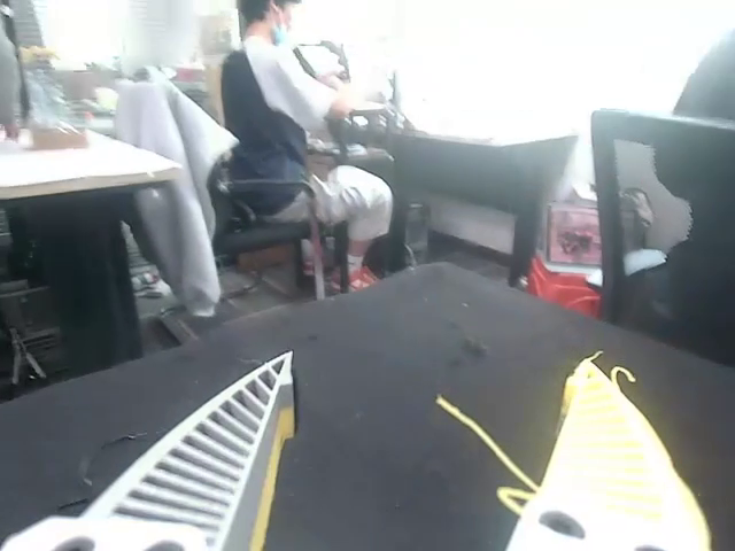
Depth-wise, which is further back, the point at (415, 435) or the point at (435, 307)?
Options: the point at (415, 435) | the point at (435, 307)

the point at (435, 307)

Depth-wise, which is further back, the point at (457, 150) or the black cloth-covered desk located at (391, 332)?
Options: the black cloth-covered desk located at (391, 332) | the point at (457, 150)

the point at (457, 150)

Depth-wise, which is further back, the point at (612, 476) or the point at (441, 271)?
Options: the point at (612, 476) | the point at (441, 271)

the point at (441, 271)

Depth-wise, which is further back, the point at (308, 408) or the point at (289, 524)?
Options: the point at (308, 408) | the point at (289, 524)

the point at (308, 408)

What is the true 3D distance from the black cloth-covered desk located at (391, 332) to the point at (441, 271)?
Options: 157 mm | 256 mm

157 mm

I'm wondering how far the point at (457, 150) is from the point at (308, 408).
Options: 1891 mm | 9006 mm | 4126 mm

1891 mm

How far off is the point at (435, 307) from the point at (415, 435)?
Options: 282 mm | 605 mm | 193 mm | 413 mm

193 mm

